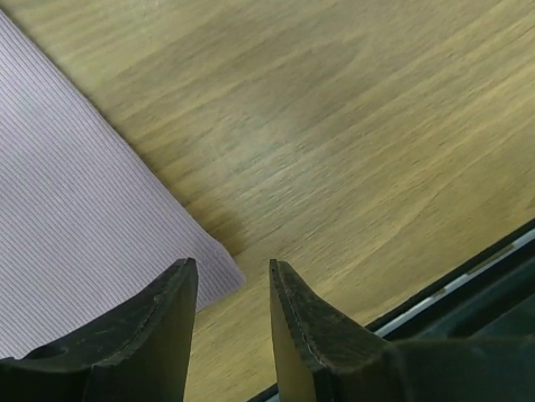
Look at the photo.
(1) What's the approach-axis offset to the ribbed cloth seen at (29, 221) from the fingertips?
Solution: 1.5 cm
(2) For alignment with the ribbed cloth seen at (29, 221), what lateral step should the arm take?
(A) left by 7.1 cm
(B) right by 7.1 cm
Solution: (A) left by 7.1 cm
